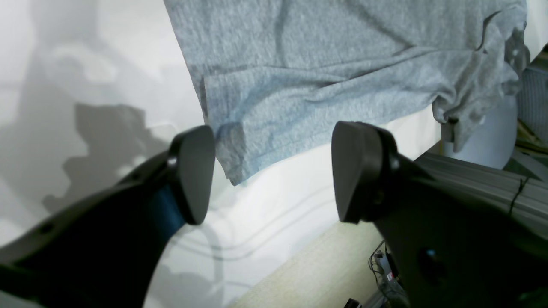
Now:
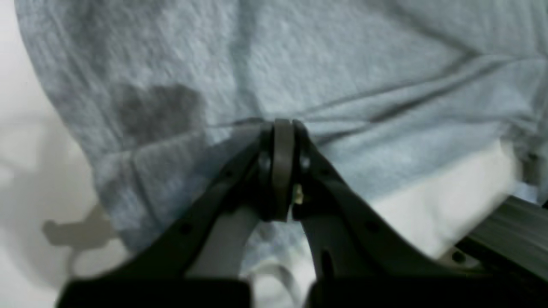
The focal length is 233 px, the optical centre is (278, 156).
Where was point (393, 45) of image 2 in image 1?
[362, 35]
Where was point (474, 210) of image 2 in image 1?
[412, 155]
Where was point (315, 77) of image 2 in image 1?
[317, 49]
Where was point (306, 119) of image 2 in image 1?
[311, 74]
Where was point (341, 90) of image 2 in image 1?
[331, 59]
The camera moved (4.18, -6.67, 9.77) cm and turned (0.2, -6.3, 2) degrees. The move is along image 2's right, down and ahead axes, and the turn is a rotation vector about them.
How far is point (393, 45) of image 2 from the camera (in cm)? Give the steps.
Same point in image 1: (362, 35)
Lens distortion: small
Without the rotation = (362, 35) rotated by (-0.2, 6.3, -2) degrees = (388, 27)
Disparity in y = 27 - 45 = -18 px
Pixels from centre = 27 - 156 = -129 px
Depth = (focal length × move down - pixels from centre × move ahead) / disparity = (233 × (-6.67) - (-129) × 9.77) / (-18) = (-1554.11 - (-1260.33)) / (-18) = -293.78 / (-18) = 16.3 cm
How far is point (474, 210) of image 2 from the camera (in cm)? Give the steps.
Same point in image 1: (412, 155)
Lens distortion: small
Without the rotation = (412, 155) rotated by (-0.2, 6.3, -2) degrees = (448, 150)
Disparity in y = 150 - 210 = -60 px
Pixels from centre = 150 - 156 = -6 px
Depth = (focal length × move down - pixels from centre × move ahead) / disparity = (233 × (-6.67) - (-6) × 9.77) / (-60) = (-1554.11 - (-58.62)) / (-60) = -1495.49 / (-60) = 24.9 cm
